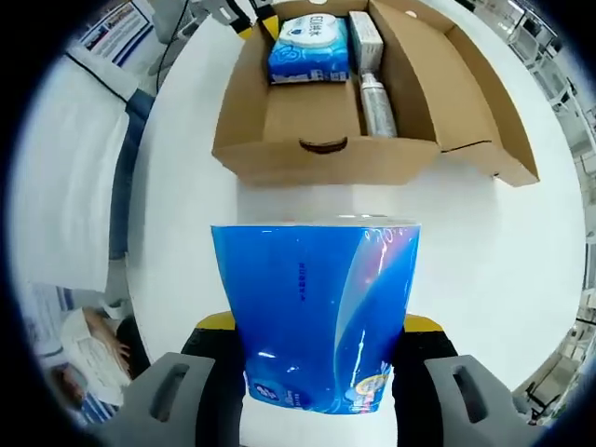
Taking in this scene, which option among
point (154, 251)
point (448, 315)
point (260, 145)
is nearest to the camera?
point (260, 145)

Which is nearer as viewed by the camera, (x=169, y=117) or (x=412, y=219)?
(x=412, y=219)

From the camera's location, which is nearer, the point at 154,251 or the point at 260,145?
the point at 260,145

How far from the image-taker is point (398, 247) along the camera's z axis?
0.070 m

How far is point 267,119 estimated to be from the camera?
0.685 feet

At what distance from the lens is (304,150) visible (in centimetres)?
11.8

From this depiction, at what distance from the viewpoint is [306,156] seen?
0.418ft

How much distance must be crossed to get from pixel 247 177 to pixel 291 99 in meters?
0.132

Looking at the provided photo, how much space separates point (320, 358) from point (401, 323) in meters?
0.039

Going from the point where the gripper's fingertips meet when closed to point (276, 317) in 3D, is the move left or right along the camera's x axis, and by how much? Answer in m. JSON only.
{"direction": "left", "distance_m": 0.026}

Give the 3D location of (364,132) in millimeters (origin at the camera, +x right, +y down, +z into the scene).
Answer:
(58, -105, 195)

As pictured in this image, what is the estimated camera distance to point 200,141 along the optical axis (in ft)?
0.726

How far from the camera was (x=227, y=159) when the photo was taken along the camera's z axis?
0.401 ft

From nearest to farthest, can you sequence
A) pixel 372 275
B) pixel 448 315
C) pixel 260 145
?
pixel 372 275, pixel 260 145, pixel 448 315

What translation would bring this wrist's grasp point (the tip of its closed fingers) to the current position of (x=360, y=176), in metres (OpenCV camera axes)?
(0.032, -0.100, 0.038)

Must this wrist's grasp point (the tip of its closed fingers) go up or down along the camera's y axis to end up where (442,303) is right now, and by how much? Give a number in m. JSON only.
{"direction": "down", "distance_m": 0.030}

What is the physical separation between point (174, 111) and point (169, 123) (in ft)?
0.086

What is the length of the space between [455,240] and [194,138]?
36.3 centimetres

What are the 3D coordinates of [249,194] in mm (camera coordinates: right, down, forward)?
(-69, -36, 206)

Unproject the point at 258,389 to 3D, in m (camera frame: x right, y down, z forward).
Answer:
(-0.028, 0.086, 0.074)

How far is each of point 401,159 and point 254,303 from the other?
129 millimetres

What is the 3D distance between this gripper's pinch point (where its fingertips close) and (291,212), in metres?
0.105

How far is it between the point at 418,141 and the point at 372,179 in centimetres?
7.3

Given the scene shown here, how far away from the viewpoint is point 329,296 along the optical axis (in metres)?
0.072

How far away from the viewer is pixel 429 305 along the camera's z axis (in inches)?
6.89

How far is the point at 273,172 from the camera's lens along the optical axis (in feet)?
0.499

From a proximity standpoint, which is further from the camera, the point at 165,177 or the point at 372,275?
the point at 165,177
